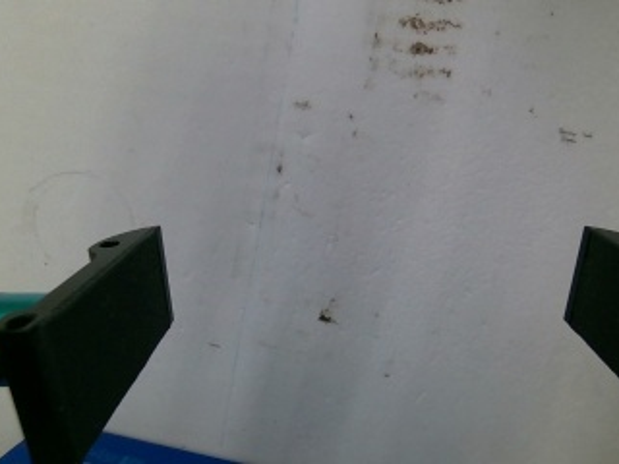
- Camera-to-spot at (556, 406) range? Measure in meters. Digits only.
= 0.206
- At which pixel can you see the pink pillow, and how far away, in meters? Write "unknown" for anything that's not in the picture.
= unknown
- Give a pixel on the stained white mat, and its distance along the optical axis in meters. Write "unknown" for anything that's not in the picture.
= (385, 194), 0.201 m
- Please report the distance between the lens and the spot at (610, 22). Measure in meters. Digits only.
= 0.186
